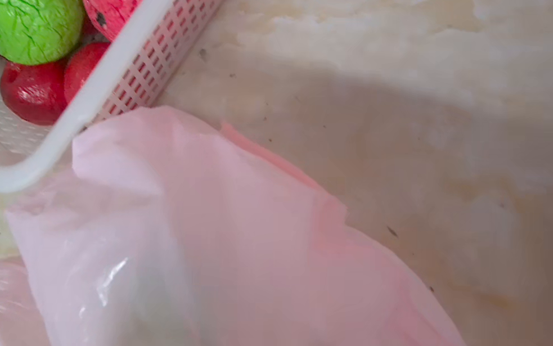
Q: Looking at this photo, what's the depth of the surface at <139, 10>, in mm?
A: The depth is 187mm.
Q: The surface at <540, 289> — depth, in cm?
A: Approximately 23.8cm.
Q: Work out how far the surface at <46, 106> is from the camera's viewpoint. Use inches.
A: Close to 9.8in.
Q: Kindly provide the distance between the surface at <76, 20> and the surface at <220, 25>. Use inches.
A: About 4.4in, straight-line.
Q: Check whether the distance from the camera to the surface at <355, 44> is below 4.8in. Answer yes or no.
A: No
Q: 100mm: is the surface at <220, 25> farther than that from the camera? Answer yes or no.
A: Yes
